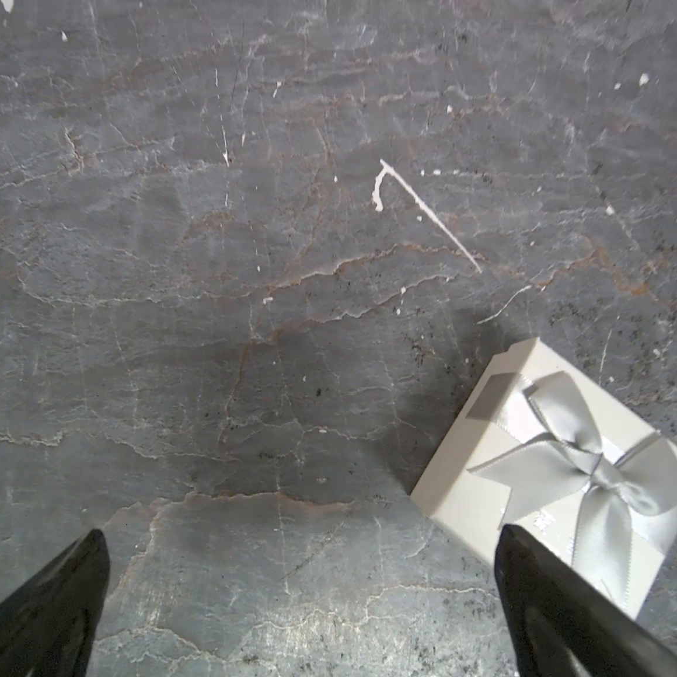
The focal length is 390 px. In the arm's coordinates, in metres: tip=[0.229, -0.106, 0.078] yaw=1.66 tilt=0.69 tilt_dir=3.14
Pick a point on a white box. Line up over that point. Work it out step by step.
White box: pixel (461, 499)
Going straight down, the gripper lands at: (290, 503)
Error right in the picture ≈ 0.059 m
Error up in the picture ≈ 0.006 m
Picture right, in the arm's axes = (cos(yaw), sin(yaw)) = (cos(1.66), sin(1.66)) = (-0.089, 0.996)
Picture up, in the arm's axes = (-sin(yaw), cos(yaw)) = (-0.996, -0.089)
Move = error right * picture right + error up * picture up = 0.059 * (-0.089, 0.996) + 0.006 * (-0.996, -0.089) = (-0.011, 0.058) m
Goal = tip + move = (0.229, -0.106) + (-0.011, 0.058) = (0.218, -0.048) m
Distance to move = sqrt((-0.011)^2 + 0.058^2) = 0.059 m
Lined up to begin with (within 0.02 m)? 0.059 >= 0.02, so no
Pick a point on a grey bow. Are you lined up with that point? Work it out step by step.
Grey bow: pixel (637, 492)
Going straight down, the gripper lands at: (290, 503)
Error right in the picture ≈ 0.117 m
Error up in the picture ≈ 0.009 m
Picture right, in the arm's axes = (cos(yaw), sin(yaw)) = (cos(1.66), sin(1.66)) = (-0.089, 0.996)
Picture up, in the arm's axes = (-sin(yaw), cos(yaw)) = (-0.996, -0.089)
Move = error right * picture right + error up * picture up = 0.117 * (-0.089, 0.996) + 0.009 * (-0.996, -0.089) = (-0.019, 0.116) m
Goal = tip + move = (0.229, -0.106) + (-0.019, 0.116) = (0.210, 0.010) m
Distance to move = sqrt((-0.019)^2 + 0.116^2) = 0.118 m
Lined up (within 0.02 m)? 0.118 >= 0.02, so no
